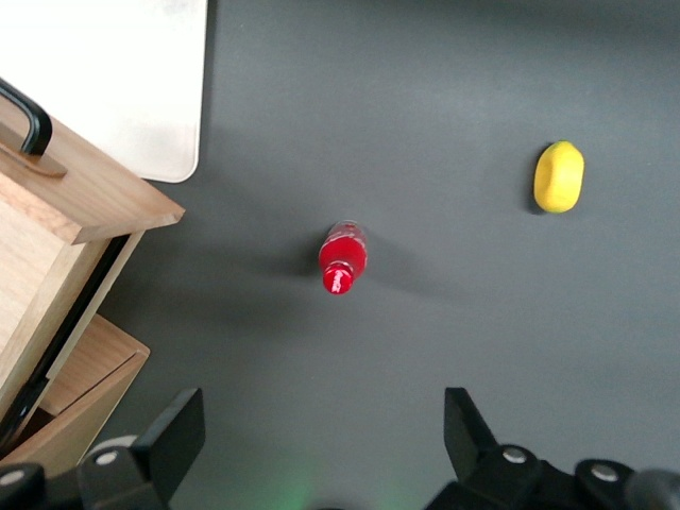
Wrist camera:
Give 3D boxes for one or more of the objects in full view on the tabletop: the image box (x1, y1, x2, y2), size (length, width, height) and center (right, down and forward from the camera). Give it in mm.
red bottle: [319, 221, 368, 294], [47, 44, 192], [5, -10, 463] mm
yellow block: [533, 140, 584, 214], [82, 44, 53], [263, -96, 496] mm

